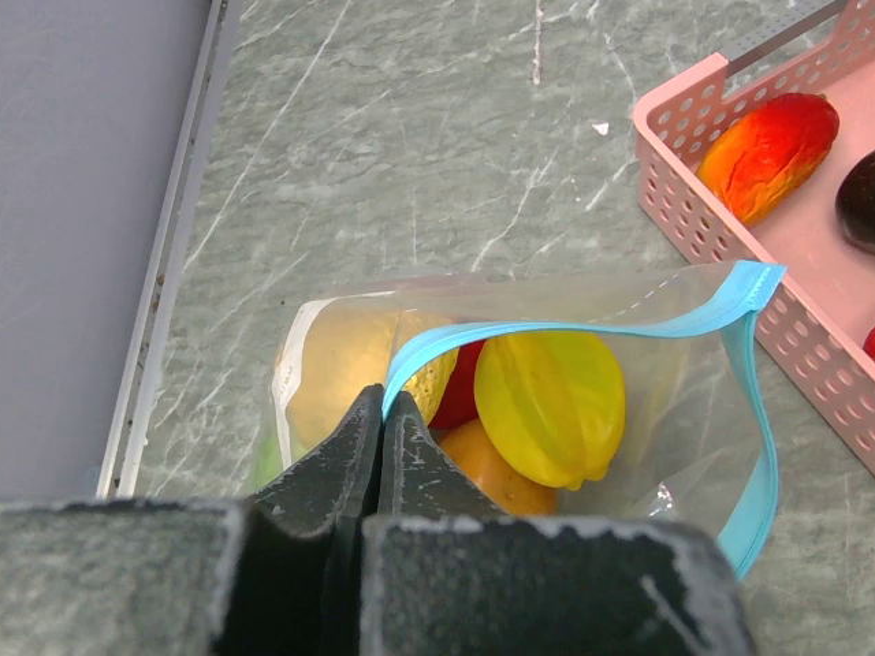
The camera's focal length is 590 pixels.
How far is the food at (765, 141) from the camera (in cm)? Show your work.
Real size ≈ 5.1 cm
Endpoints: (743, 117), (801, 182)
Apparent size = √((801 − 743)² + (182 − 117)²) = 87 px
Depth = focal length × real size ÷ apparent size = 590 × 5.1 ÷ 87 = 34.6 cm
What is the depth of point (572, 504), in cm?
33.0
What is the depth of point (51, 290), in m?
0.421
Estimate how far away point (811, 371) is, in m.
0.303
